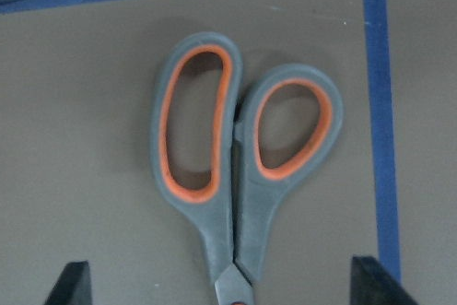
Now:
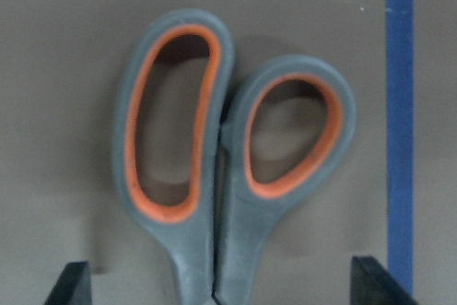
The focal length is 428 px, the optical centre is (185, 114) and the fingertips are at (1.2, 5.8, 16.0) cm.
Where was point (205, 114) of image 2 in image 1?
[221, 115]
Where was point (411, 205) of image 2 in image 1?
[394, 182]
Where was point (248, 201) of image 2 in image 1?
[258, 183]
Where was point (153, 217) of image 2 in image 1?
[183, 199]
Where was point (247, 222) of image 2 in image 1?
[258, 200]
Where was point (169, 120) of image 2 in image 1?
[193, 120]
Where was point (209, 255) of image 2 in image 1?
[229, 227]
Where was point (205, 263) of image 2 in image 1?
[226, 234]
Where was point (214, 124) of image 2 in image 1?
[229, 123]
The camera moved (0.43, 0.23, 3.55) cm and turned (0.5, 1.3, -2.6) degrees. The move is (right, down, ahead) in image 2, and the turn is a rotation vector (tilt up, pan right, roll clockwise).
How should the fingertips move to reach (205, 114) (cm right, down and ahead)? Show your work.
In image 1: (221, 115)
Lens distortion: small
With the camera's turn undone = (221, 115) rotated by (-0.5, -1.3, 2.6) degrees = (211, 120)
Shift in x = 211 − 205 = 6 px, too small to triangulate
Estimated depth ≈ 14.1 cm
Right of the camera = (x − centre x) × depth / focal length = (205 − 185) × 14.1 / 428 = 0.7 cm
Down from the camera = (y − centre y) × depth / focal length = (114 − 114) × 14.1 / 428 = 0.0 cm
From the fingertips = (right, down, depth) − fingertips = (0.7, 0.0, 14.1) − (1.2, 5.8, 16.0) = (-0.5, -5.8, -1.9) cm
Would the fingertips close on that exact spot? no
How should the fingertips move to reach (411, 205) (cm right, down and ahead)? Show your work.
In image 1: (394, 182)
Lens distortion: small
With the camera's turn undone = (394, 182) rotated by (-0.5, -1.3, 2.6) degrees = (379, 194)
Shift in x = 379 − 411 = -32 px
Pixels from centre = 379 − 185 = 194 px
Depth = (focal length × move right − pixels from centre × move ahead) / shift = (428 × 0.43 − 194 × 3.55) / (-32) = (184.04 − 688.7) / (-32) = -504.66 / (-32) = 15.8 cm
Right of the camera = (x − centre x) × depth / focal length = (411 − 185) × 15.8 / 428 = 8.3 cm
Down from the camera = (y − centre y) × depth / focal length = (205 − 114) × 15.8 / 428 = 3.4 cm
From the fingertips = (right, down, depth) − fingertips = (8.3, 3.4, 15.8) − (1.2, 5.8, 16.0) = (7.1, -2.4, -0.2) cm
Would the fingertips close on that exact spot? no
